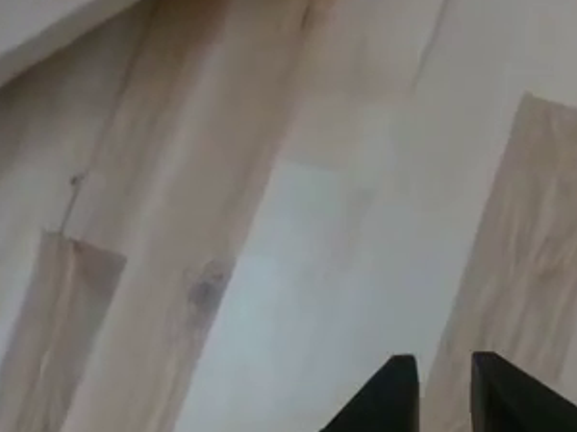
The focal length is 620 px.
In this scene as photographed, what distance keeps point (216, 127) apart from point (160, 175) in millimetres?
31

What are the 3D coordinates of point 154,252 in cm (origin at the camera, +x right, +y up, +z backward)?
(-5.4, -1.6, -26.6)

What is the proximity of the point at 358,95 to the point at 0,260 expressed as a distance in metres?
0.17

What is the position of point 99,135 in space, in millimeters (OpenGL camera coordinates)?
(-79, 34, -285)

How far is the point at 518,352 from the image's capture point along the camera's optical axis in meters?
0.22

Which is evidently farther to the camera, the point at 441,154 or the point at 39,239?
the point at 39,239

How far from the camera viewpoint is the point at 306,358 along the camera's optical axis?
0.24 meters

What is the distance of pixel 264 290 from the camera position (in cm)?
25.2

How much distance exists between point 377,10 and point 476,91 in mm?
56

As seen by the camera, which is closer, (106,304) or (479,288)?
(479,288)

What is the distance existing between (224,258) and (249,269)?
0.46 inches

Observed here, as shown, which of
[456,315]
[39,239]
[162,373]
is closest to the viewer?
[456,315]

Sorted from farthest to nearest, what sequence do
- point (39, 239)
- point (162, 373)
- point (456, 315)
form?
point (39, 239)
point (162, 373)
point (456, 315)

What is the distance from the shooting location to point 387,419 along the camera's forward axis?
7.5cm

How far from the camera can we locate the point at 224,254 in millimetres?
259

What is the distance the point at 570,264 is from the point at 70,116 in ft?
0.72

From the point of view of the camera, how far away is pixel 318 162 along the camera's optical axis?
0.26m

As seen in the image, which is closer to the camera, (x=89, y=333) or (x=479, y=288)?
(x=479, y=288)

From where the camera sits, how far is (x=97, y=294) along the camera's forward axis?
267 mm

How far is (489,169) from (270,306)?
0.10 metres

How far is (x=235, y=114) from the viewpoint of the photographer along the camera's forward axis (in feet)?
0.90

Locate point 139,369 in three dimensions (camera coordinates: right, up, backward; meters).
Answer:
(-0.058, -0.062, -0.255)

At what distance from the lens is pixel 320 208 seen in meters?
0.26
